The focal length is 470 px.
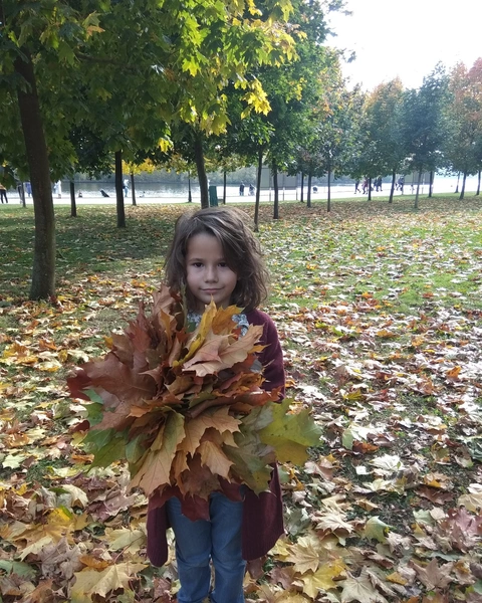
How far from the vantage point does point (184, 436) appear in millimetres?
1247

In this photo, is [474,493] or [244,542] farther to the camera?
[474,493]

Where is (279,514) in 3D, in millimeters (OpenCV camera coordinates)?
(146, 802, 1764)

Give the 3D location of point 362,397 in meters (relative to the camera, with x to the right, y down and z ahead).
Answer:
(0.98, 0.78, 3.78)

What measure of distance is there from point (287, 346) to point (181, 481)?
12.1ft

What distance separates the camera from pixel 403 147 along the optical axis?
2481 centimetres

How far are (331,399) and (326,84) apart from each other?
24.5 m

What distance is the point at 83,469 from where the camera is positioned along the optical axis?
2900mm

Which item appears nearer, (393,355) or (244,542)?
(244,542)

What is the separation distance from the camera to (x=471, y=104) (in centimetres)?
3023

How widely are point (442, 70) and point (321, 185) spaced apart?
47.0 metres

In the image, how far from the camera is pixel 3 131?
6.61 m

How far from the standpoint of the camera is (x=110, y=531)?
244 cm

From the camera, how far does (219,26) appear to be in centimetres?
554

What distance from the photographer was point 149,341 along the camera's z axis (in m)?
1.37

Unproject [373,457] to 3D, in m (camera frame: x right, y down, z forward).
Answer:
(0.87, 1.02, 3.06)

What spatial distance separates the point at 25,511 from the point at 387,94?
3311 centimetres

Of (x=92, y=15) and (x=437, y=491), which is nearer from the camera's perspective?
(x=437, y=491)

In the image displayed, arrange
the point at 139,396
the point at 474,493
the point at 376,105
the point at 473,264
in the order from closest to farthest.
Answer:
the point at 139,396, the point at 474,493, the point at 473,264, the point at 376,105

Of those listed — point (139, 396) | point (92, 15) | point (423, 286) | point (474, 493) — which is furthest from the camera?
point (423, 286)

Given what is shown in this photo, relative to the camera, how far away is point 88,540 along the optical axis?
2381 millimetres

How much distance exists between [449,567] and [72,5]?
6.66 meters

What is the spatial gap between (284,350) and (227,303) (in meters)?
2.95
